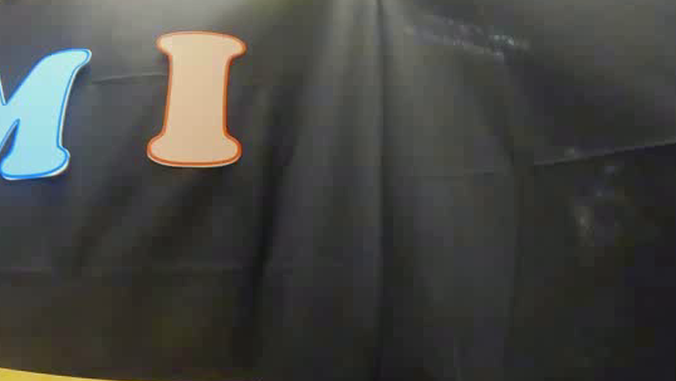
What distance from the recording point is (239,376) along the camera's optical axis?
2.030 feet

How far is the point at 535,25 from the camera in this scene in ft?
2.133

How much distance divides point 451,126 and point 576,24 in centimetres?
38.0

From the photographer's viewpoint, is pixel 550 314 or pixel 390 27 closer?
pixel 550 314

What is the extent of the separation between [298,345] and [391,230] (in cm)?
26.4

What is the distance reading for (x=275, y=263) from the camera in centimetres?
67.1

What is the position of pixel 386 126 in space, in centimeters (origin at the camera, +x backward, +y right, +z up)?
(-67.2, 8.1, 12.3)

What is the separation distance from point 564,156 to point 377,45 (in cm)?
38.0

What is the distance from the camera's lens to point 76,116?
640mm

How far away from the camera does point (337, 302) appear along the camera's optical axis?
63.8cm

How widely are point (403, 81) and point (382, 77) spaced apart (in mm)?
36

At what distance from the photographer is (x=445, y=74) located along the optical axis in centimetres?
67.0

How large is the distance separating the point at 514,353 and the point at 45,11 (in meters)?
1.189

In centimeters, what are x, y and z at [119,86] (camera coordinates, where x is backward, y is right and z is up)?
(-67.3, -39.0, 24.4)

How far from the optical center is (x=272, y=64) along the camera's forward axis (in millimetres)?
730

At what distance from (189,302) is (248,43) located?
558mm

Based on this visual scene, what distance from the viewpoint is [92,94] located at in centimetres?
65.5

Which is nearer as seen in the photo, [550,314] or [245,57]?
[550,314]

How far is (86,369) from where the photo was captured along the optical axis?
55.6 cm

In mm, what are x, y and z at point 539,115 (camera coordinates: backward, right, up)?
(-639, 344, 163)
